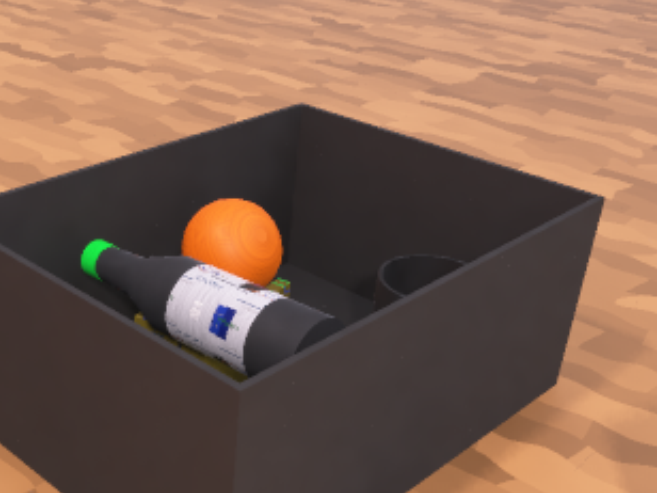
Query: In this picture, how far from the camera is the bottle at <212, 308>?
Result: approx. 26.1 inches
Query: In this picture, how far from the camera is pixel <154, 338>?
Result: approx. 21.4 inches
Query: In this picture, how far from the camera is pixel <325, 244>?
Result: approx. 38.6 inches
Query: In this picture, how far from the camera is pixel <380, 3>?
Result: approx. 86.7 inches
Query: In this picture, how far from the camera is pixel <466, 353>?
Result: approx. 27.7 inches
